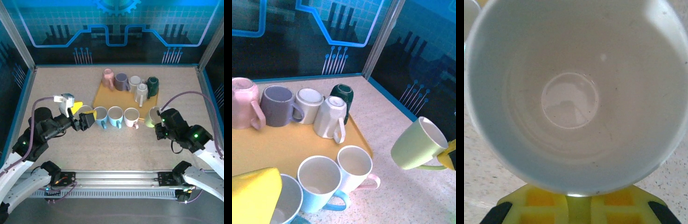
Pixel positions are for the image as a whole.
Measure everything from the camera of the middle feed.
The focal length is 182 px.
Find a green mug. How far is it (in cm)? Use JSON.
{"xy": [418, 148], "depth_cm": 36.2}
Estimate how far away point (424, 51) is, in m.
0.799
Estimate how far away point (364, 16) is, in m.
0.777
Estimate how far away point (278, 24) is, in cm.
57.3
